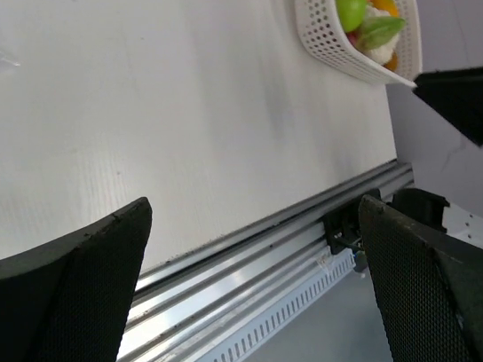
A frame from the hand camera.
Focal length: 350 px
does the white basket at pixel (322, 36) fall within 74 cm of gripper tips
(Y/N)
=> Y
